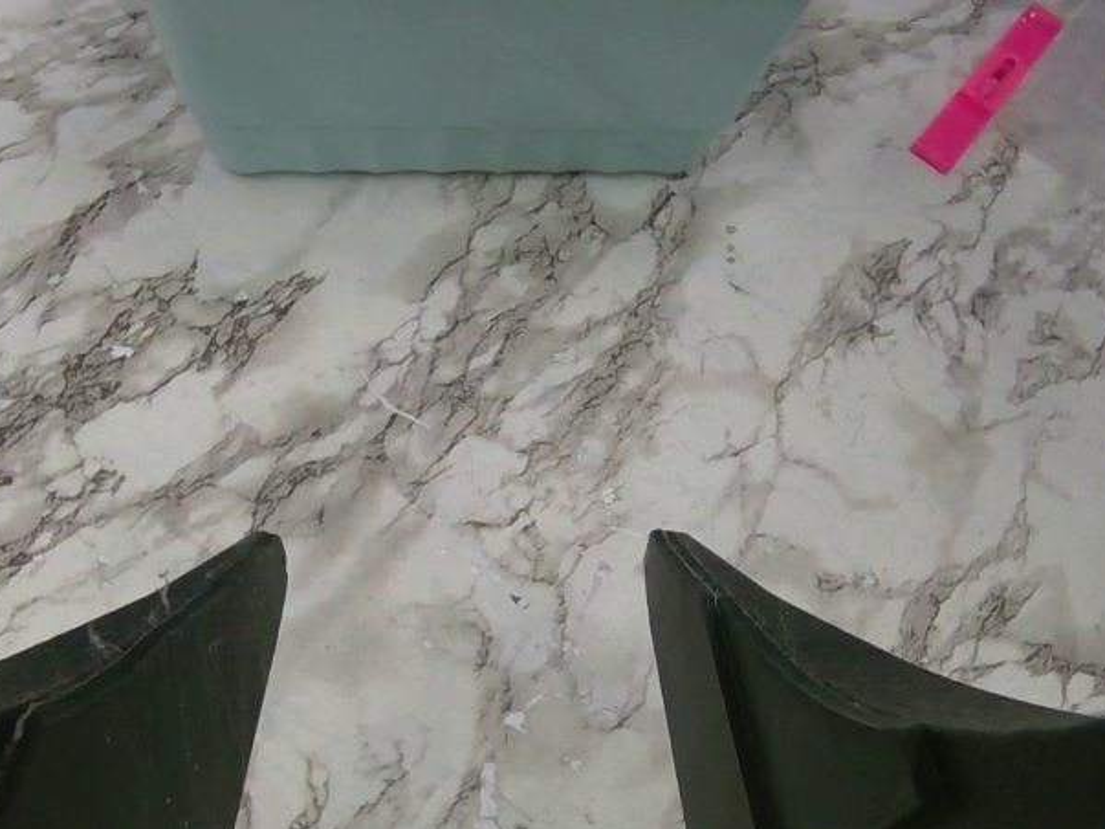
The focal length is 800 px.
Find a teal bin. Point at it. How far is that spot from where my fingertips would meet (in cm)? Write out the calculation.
Where the fingertips would meet: pixel (468, 550), depth ≈ 14.9 cm
Teal bin: pixel (330, 83), depth ≈ 32.0 cm
Ahead = object depth - fingertip depth = 32.0 - 14.9 = 17.1 cm
Right of the fingertips ≈ -6.5 cm
Down from the fingertips ≈ -16.7 cm
Straight-line distance = √(ahead² + right² + down²) = √(17.1² + (-6.5)² + (-16.7)²) = 24.8 cm
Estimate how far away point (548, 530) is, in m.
0.332
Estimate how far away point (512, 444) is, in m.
0.345
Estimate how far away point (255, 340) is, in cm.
34.6
